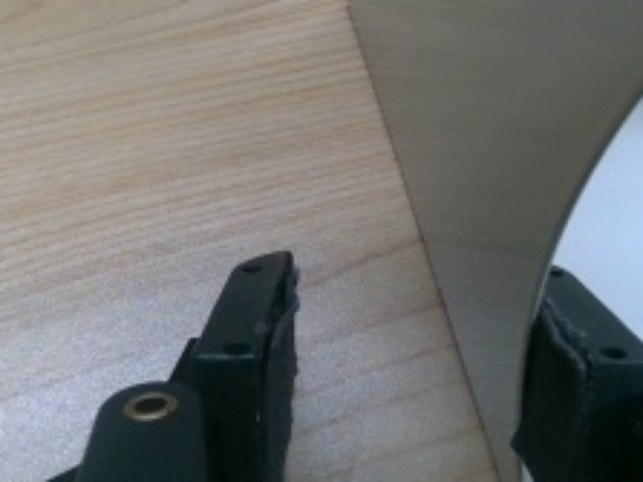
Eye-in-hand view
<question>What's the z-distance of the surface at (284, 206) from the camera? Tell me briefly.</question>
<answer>It's roughly 130 millimetres from the lens.</answer>
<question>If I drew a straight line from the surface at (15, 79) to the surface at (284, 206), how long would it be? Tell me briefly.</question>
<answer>About 70 millimetres.</answer>
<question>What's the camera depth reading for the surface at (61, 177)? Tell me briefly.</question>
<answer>130 millimetres.</answer>
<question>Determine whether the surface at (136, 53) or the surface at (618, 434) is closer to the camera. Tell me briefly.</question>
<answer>The surface at (618, 434) is the nearer one.</answer>
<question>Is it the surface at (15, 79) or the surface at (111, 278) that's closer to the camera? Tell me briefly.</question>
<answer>The surface at (111, 278) is the nearer one.</answer>
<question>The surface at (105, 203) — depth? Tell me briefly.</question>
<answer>I'd estimate 127 millimetres.</answer>
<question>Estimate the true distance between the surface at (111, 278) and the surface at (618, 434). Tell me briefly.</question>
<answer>Approximately 89 millimetres.</answer>
